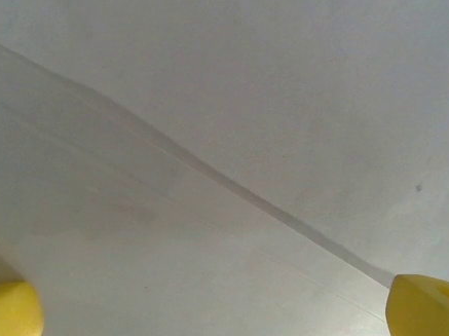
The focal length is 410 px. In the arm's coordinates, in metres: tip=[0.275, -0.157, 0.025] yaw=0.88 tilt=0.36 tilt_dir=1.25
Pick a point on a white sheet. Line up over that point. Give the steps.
White sheet: pixel (180, 106)
Going straight down, the gripper lands at: (196, 276)
Gap right in the picture ~ -0.003 m
Gap up in the picture ~ 0.044 m
Picture right, in the arm's axes = (cos(yaw), sin(yaw)) = (cos(0.88), sin(0.88)) = (0.637, 0.771)
Picture up, in the arm's axes = (-sin(yaw), cos(yaw)) = (-0.771, 0.637)
Move = gap right * picture right + gap up * picture up = -0.003 * (0.637, 0.771) + 0.044 * (-0.771, 0.637) = (-0.036, 0.026) m
New position = tip + move = (0.275, -0.157) + (-0.036, 0.026) = (0.239, -0.131) m
Length of the move = sqrt((-0.036)**2 + 0.026**2) = 0.044 m
Lined up to begin with (within 0.02 m)? 0.044 >= 0.02, so no
